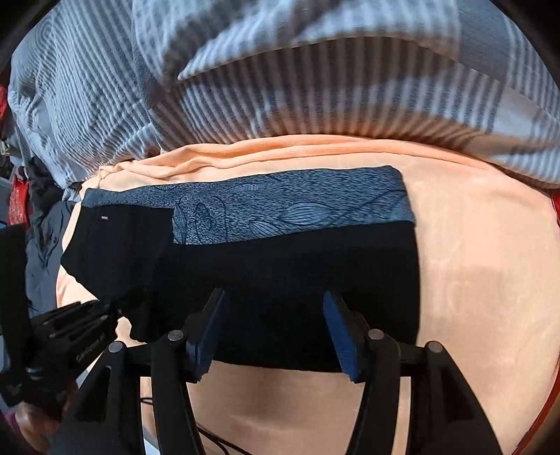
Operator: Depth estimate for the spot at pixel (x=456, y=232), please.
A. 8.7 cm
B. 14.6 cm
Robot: B. 14.6 cm
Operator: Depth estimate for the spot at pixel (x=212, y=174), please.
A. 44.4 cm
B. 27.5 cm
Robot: B. 27.5 cm
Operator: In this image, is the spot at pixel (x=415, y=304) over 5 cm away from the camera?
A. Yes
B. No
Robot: A. Yes
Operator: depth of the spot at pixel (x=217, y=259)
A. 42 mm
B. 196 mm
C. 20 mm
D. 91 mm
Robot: B. 196 mm
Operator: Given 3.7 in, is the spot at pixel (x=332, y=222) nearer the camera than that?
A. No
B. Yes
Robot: A. No
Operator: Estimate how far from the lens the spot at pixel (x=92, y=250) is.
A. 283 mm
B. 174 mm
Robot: A. 283 mm
